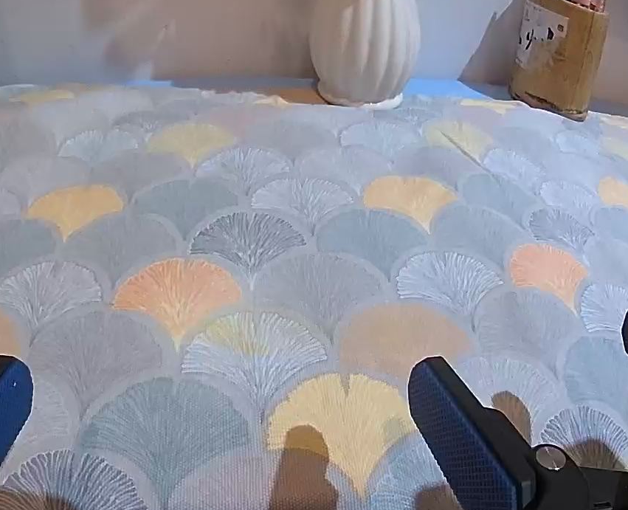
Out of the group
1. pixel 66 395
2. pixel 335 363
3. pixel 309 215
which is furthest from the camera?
pixel 309 215

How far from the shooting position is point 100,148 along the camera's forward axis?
26.9cm

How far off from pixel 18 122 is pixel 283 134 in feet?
0.633

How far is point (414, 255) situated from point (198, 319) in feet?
0.361

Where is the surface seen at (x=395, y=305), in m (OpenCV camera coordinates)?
(0.037, 0.023, 0.200)

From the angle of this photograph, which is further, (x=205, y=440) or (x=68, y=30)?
(x=68, y=30)

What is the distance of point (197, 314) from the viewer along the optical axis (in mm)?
184

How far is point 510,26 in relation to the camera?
41.6cm

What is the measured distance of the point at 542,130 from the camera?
347 millimetres

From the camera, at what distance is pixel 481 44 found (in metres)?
0.426

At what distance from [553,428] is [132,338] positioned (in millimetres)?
177

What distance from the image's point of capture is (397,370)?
175 mm

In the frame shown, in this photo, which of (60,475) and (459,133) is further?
(459,133)

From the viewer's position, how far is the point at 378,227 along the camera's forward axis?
0.780ft

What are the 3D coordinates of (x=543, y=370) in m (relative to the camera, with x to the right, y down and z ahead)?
(0.104, 0.051, 0.178)

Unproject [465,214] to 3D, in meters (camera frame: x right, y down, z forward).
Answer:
(0.089, -0.022, 0.254)

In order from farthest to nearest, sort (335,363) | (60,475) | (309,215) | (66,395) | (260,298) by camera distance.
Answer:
(309,215), (260,298), (335,363), (66,395), (60,475)

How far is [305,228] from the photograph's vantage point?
23.2 cm

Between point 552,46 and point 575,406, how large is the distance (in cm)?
34.3

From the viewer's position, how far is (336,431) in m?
0.153

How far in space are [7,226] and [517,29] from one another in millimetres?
505

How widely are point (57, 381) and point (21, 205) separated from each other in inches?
4.99
